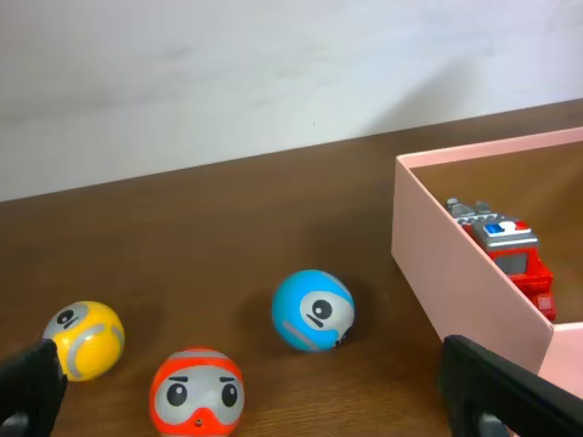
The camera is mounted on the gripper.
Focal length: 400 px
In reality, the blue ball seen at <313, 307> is 56mm wide.
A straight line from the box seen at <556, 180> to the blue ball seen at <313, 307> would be 247mm long.
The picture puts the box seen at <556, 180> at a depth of 333mm.
